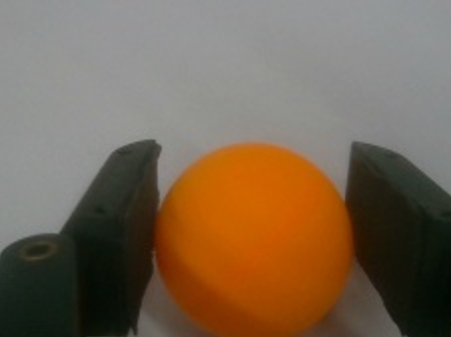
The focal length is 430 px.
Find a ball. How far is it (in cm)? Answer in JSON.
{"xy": [250, 238], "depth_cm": 6.8}
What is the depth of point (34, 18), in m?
0.16
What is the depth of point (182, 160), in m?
0.13
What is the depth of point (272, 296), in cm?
7.1
